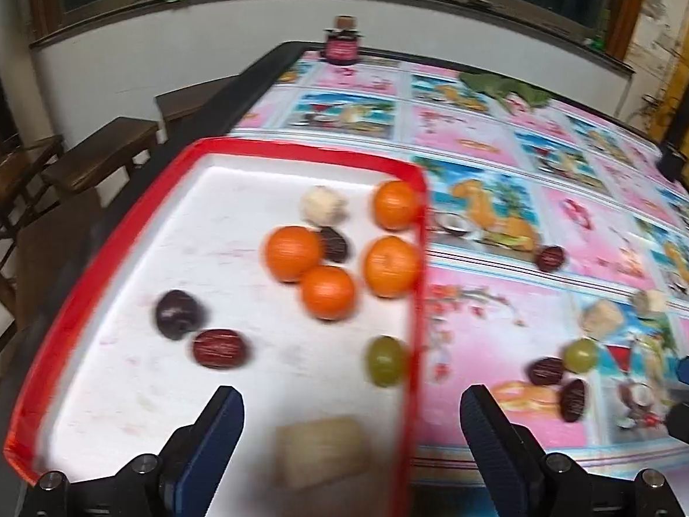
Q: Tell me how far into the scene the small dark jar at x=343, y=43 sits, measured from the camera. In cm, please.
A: I'd say 49.1 cm.
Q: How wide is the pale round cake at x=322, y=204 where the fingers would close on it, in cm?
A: About 3.3 cm, judging by the image.
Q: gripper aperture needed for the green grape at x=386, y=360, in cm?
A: About 2.2 cm, judging by the image.
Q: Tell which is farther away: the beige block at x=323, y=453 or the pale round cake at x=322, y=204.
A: The pale round cake is more distant.
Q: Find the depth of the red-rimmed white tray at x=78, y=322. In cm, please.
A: Estimated at 17.4 cm.
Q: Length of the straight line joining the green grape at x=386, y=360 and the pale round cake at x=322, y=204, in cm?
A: It's about 11.8 cm.
